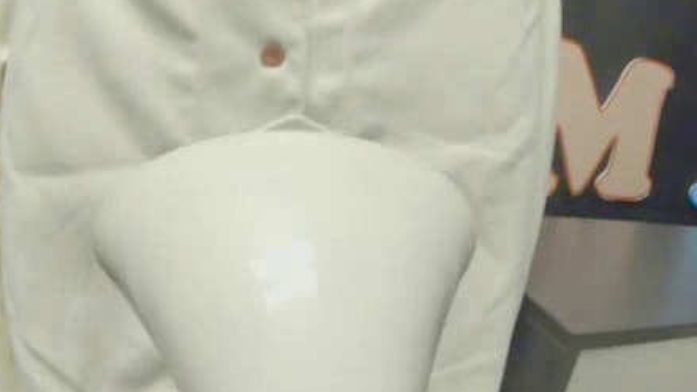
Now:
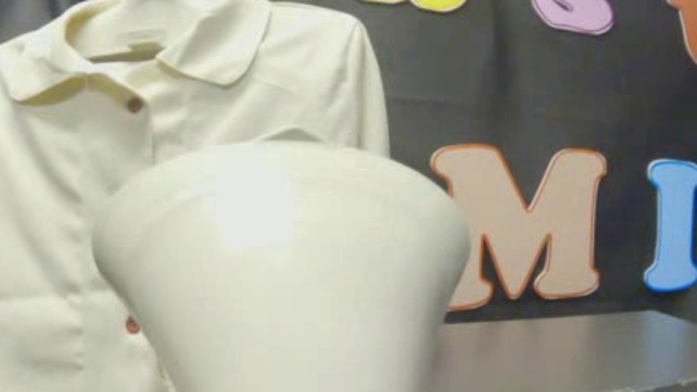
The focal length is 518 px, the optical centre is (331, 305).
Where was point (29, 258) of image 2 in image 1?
[110, 115]
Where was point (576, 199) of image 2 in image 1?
[643, 107]
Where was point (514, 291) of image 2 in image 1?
[576, 187]
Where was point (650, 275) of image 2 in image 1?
[695, 192]
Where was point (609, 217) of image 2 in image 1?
[669, 129]
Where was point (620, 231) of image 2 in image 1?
[676, 145]
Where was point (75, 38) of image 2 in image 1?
out of view
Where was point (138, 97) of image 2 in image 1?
out of view
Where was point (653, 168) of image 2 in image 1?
out of view
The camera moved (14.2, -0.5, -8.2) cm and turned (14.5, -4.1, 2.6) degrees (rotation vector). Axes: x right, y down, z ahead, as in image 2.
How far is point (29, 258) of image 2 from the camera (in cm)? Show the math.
Same point in image 1: (110, 115)
Lens distortion: too large to triangulate
Depth by eye ≈ 38.7 cm
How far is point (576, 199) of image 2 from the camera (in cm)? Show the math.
Same point in image 1: (643, 107)
Lens distortion: too large to triangulate
Depth by eye ≈ 84.7 cm
